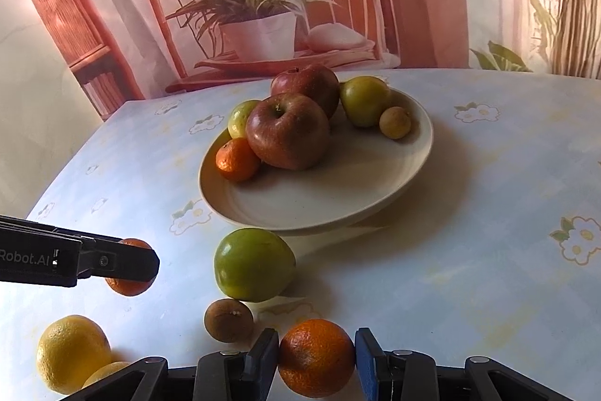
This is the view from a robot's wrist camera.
**What does the green apple at [255, 264] measure across? A rough figure will do. Write numbers in words.**
forty-eight millimetres

**Where along the depth axis is the cream plate, counting from the camera? A rough figure will do. Write numbers in words.**
two hundred seventy-one millimetres

**How far apart are the green apple at [255, 264] and the cream plate at [365, 171] in real space, point to point? A rough figure will do. Write numbers in words.**
one hundred twenty-five millimetres

**what's the real distance the yellow citrus fruit at [74, 347] to the orange at [315, 358]
A rough figure will do. Write numbers in words.**
one hundred sixty-eight millimetres

**For this image, determine the depth of the green apple at [255, 264]. A rough figure will do. Write numbers in words.**
one hundred ninety-eight millimetres

